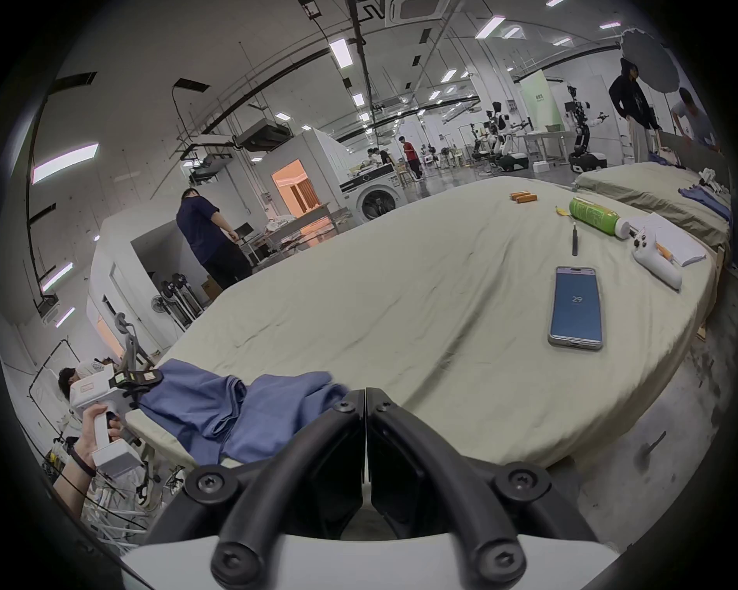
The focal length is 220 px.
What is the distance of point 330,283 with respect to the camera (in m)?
0.629

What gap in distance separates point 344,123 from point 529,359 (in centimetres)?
926.1

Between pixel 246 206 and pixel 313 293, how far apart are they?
7.201m

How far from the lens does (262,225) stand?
638.5 centimetres

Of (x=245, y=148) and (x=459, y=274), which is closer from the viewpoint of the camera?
(x=459, y=274)

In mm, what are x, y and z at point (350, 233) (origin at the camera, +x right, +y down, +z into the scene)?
(-95, -313, 1096)

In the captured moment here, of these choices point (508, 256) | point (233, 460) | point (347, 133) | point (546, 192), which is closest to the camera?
point (233, 460)

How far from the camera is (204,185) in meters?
4.811

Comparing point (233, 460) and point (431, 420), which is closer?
point (431, 420)

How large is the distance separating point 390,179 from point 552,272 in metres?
2.061

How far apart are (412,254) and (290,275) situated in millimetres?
563

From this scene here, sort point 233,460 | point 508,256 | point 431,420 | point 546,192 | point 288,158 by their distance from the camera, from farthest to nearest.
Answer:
point 288,158 > point 546,192 > point 508,256 > point 233,460 > point 431,420

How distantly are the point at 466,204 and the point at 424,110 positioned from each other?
27.470ft

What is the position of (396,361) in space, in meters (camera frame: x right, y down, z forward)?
(0.038, 0.091, 0.291)

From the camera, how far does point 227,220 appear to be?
5.506m

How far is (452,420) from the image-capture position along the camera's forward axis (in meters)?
0.191

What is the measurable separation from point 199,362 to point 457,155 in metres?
8.654

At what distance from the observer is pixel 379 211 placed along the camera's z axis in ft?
7.436

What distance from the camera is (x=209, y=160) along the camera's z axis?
14.126 feet

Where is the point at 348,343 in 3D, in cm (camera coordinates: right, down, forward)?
(-3.5, 8.3, 37.2)

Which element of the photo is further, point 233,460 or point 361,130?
point 361,130

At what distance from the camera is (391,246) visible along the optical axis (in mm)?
675

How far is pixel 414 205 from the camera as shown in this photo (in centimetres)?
103.6
